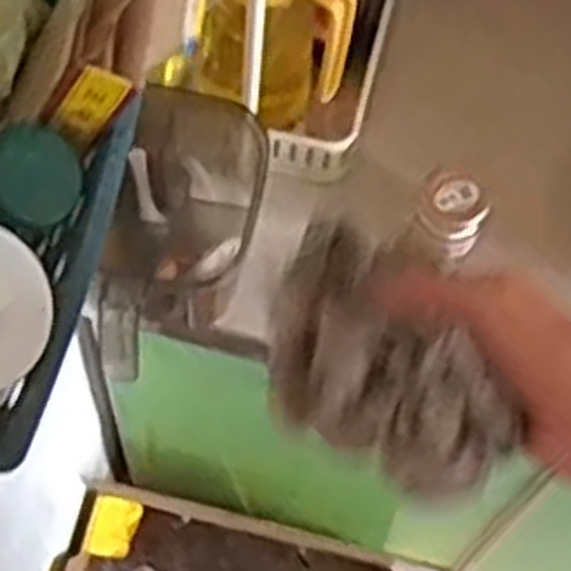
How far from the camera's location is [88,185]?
0.395m

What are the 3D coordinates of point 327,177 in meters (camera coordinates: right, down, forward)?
(0.027, -0.073, 0.790)

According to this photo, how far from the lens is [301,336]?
1.640 feet

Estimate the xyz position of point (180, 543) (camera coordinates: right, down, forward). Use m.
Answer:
(-0.119, 0.294, 1.303)

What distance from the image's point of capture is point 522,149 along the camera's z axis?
32.51 inches

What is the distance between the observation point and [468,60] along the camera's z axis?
2.783 ft

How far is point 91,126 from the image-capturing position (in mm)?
396

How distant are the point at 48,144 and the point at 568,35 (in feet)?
1.923

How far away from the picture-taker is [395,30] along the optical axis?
0.832 m

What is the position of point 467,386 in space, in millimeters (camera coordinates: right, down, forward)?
(71, 40, 467)

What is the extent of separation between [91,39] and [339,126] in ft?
1.447

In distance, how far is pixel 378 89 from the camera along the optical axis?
2.668 ft

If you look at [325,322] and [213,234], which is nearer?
[325,322]

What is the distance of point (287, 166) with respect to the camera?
78.0 cm

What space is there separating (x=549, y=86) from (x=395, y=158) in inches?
5.40

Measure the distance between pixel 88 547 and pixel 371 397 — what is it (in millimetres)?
759

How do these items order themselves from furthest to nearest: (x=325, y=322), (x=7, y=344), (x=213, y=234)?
(x=213, y=234) > (x=325, y=322) > (x=7, y=344)

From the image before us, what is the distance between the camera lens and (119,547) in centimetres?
118.9

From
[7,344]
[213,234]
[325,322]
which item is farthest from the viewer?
[213,234]

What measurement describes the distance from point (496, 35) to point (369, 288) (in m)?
0.414

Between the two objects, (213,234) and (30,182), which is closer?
(30,182)

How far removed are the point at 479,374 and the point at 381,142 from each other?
362mm
